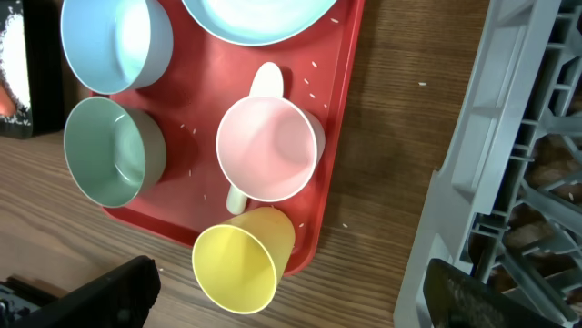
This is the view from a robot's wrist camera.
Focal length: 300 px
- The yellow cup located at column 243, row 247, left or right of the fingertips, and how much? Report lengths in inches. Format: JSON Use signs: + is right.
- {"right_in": -2}
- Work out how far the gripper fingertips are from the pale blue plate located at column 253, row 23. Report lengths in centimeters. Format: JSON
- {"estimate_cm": 25}
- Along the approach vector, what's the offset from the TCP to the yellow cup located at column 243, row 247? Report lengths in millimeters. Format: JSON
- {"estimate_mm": 162}
